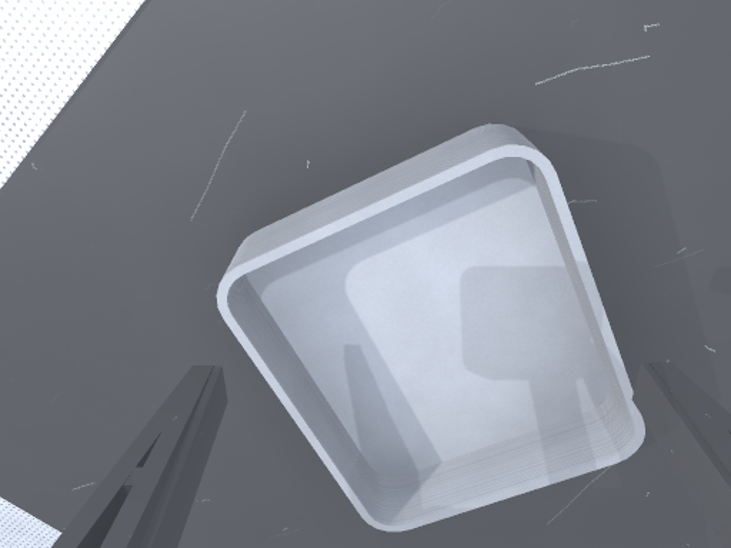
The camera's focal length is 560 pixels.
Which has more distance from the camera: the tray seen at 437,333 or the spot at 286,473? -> The spot at 286,473.
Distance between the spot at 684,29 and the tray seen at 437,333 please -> About 129 millimetres, straight-line.
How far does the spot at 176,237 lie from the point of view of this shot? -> I'd estimate 207 millimetres.
